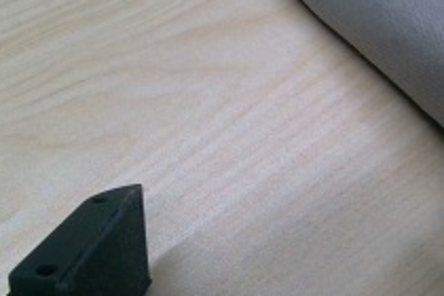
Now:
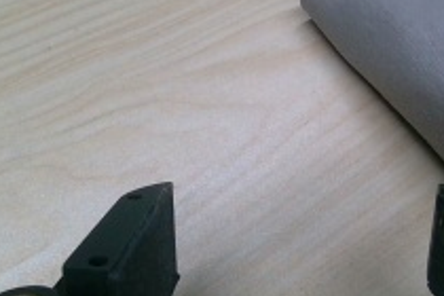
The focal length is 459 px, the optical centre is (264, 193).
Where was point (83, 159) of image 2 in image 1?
[52, 127]
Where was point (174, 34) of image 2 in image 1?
[145, 5]
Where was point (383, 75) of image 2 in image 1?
[357, 26]
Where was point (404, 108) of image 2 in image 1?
[380, 59]
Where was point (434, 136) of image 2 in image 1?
[412, 83]
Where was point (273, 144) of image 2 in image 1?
[247, 104]
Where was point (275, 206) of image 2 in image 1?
[250, 163]
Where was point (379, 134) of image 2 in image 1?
[357, 89]
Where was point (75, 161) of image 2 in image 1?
[44, 130]
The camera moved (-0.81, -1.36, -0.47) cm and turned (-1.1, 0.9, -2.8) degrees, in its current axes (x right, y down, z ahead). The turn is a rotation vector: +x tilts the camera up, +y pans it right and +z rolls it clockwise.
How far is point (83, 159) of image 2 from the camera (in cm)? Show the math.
In image 1: (52, 127)
Lens distortion: small
Corrected for the turn = (52, 127) rotated by (1.1, -0.9, 2.8) degrees = (46, 107)
Shift in y = 107 - 159 = -52 px
Pixels from centre = 107 - 193 = -86 px
Depth = (focal length * move down - pixels from centre * move ahead) / shift = (459 * (-1.36) - (-86) * (-0.47)) / (-52) = (-624.24 - 40.42) / (-52) = -664.66 / (-52) = 12.8 cm
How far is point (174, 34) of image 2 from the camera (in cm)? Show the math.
In image 1: (145, 5)
Lens distortion: small
Corrected for the turn = (145, 5) rotated by (1.1, -0.9, 2.8) degrees = (146, -12)
Shift in y = -12 - 34 = -46 px
Pixels from centre = -12 - 193 = -205 px
Depth = (focal length * move down - pixels from centre * move ahead) / shift = (459 * (-1.36) - (-205) * (-0.47)) / (-46) = (-624.24 - 96.35) / (-46) = -720.59 / (-46) = 15.7 cm
